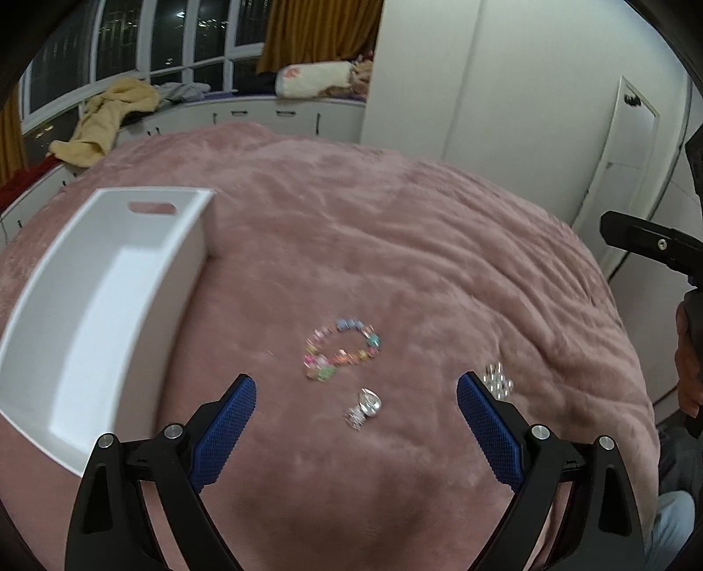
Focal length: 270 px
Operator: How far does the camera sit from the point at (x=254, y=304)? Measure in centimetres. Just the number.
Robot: 27.5
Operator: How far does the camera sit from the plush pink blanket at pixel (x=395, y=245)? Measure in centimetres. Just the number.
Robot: 37.3
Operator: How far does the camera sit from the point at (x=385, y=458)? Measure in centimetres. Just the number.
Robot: 19.2
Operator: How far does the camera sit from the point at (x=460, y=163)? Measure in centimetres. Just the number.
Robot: 109.8
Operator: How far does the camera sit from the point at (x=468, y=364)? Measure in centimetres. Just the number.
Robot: 25.7
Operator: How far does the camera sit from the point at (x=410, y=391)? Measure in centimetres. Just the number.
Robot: 23.6
